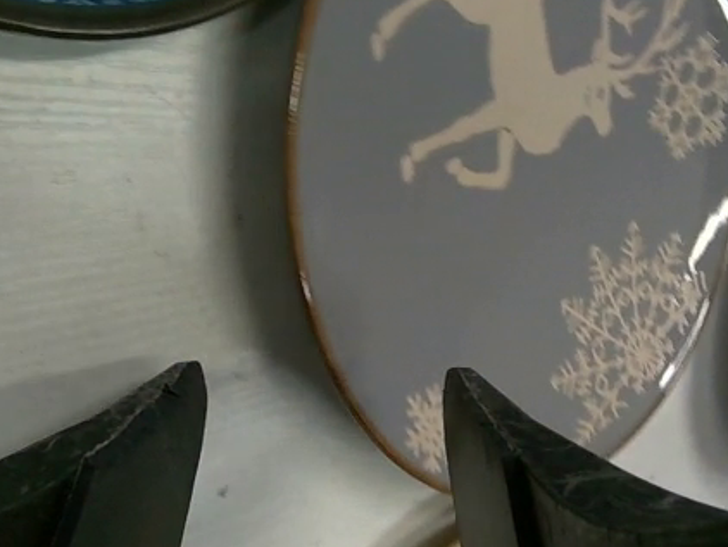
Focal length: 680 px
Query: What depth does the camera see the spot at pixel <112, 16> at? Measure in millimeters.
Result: 126 mm
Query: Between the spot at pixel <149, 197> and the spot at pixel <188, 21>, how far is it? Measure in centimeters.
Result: 3.8 cm
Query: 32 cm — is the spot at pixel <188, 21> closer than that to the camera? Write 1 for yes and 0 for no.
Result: 1
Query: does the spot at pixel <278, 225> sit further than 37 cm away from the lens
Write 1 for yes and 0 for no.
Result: 0
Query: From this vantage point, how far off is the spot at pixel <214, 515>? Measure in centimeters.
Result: 17.0 cm
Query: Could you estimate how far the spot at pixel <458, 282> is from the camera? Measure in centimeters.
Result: 20.3 cm
